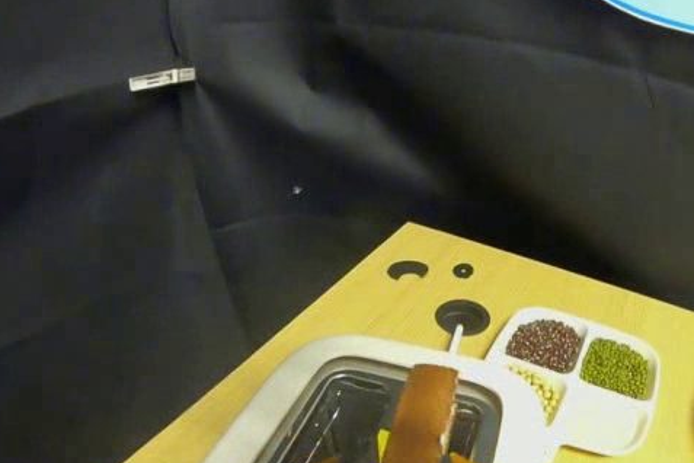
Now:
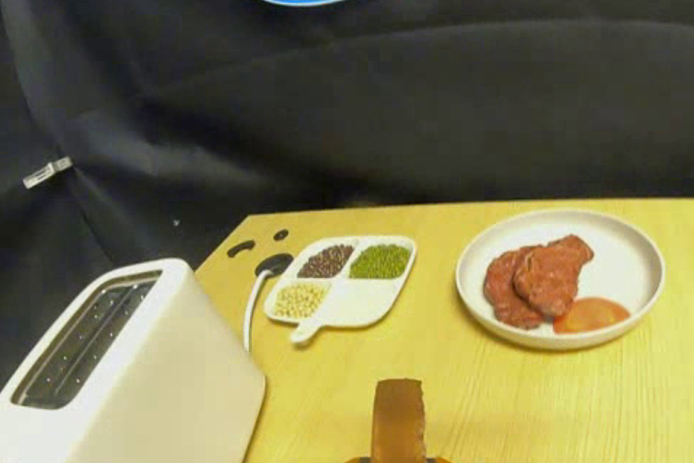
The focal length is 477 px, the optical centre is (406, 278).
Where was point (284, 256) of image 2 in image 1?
[474, 307]
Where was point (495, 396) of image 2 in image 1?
out of view
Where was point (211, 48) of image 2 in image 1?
[468, 8]
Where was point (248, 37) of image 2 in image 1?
[525, 14]
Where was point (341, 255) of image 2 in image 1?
[565, 340]
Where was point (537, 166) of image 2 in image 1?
out of view
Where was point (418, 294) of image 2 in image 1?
[664, 426]
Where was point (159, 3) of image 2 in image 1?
out of view
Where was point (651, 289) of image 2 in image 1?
out of view
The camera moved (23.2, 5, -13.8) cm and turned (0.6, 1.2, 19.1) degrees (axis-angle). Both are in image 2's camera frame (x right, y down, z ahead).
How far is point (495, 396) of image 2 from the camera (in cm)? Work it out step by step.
Match in image 1: out of view, so can't triangulate
Depth ≈ 36.1 cm
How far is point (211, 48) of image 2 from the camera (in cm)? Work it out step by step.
Match in image 1: (468, 8)
Lens distortion: too large to triangulate
Depth ≈ 58.5 cm
